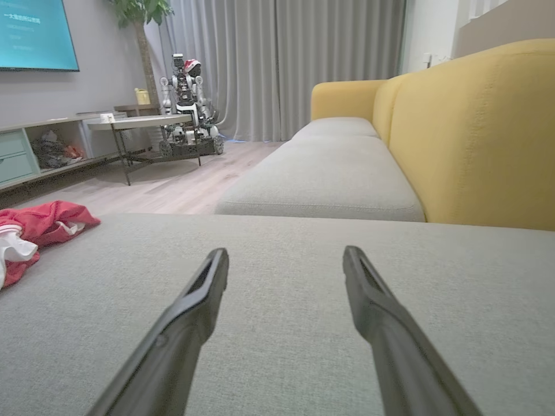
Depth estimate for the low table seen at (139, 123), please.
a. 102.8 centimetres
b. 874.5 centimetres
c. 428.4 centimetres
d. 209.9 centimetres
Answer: d.
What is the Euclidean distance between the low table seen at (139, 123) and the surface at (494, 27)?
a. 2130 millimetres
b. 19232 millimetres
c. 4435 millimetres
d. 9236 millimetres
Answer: a.
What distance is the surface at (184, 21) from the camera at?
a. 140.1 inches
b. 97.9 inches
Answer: a.
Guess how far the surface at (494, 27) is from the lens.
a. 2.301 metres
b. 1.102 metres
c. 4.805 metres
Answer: b.
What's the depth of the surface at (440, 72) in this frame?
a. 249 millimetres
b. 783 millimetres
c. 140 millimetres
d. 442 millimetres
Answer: b.
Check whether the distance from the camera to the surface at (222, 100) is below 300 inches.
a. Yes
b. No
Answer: a.
